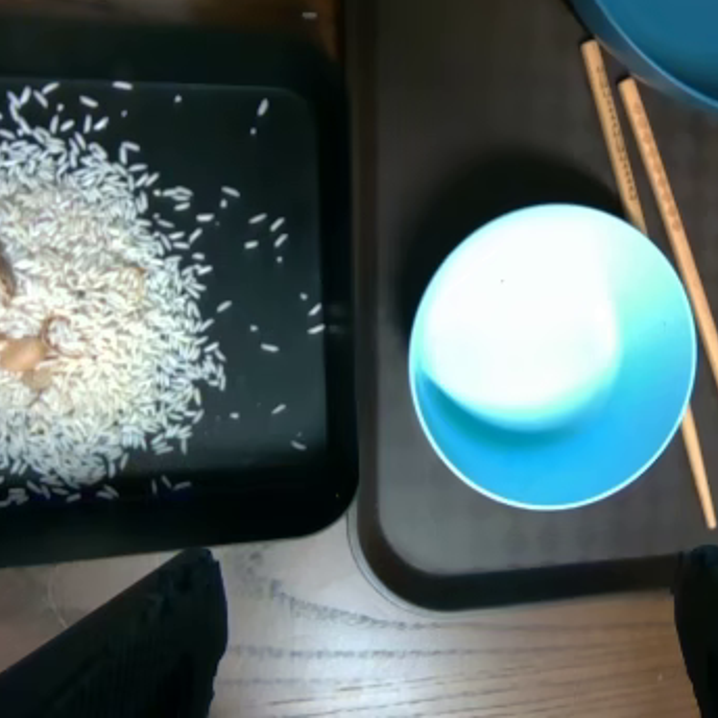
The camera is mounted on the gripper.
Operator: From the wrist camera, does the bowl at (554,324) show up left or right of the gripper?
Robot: right
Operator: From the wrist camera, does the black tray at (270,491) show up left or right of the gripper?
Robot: left
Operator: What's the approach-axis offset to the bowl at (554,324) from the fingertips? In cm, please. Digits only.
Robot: 21.2
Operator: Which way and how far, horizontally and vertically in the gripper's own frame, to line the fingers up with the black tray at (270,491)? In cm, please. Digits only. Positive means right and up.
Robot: (-7.4, -11.2)
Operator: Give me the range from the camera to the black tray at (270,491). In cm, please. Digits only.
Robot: 28.9
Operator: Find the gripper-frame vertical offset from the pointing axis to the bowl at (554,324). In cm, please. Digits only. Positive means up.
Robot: -5.7
